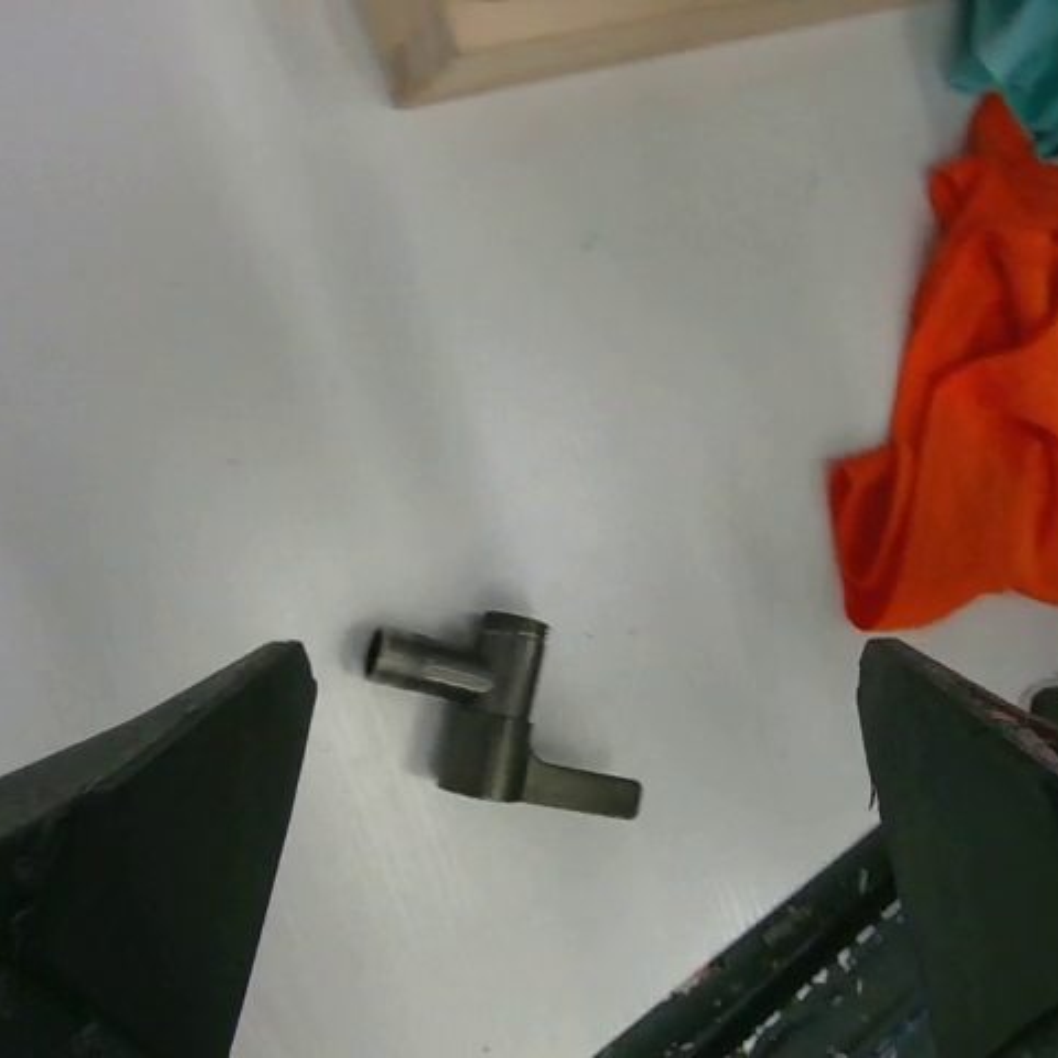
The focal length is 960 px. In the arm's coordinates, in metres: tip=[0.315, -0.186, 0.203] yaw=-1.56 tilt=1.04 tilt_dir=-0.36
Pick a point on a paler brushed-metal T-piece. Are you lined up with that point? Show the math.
Paler brushed-metal T-piece: at (492, 770)
Where the gripper would land, going straight down: (282, 617)
Gap right in the picture ≈ 0.066 m
Gap up in the picture ≈ -0.054 m
Picture right, in the arm's axes = (cos(yaw), sin(yaw)) = (cos(-1.56), sin(-1.56)) = (0.011, -1.000)
Picture up, in the arm's axes = (-sin(yaw), cos(yaw)) = (1.000, 0.011)
Move = gap right × picture right + gap up × picture up = 0.066 × (0.011, -1.000) + (-0.054) × (1.000, 0.011) = (-0.053, -0.067) m
New position = tip + move = (0.315, -0.186) + (-0.053, -0.067) = (0.262, -0.253) m
Length of the move = √((-0.053)² + (-0.067)²) = 0.085 m
Lined up (within 0.02 m)? 0.085 ≥ 0.02, so no
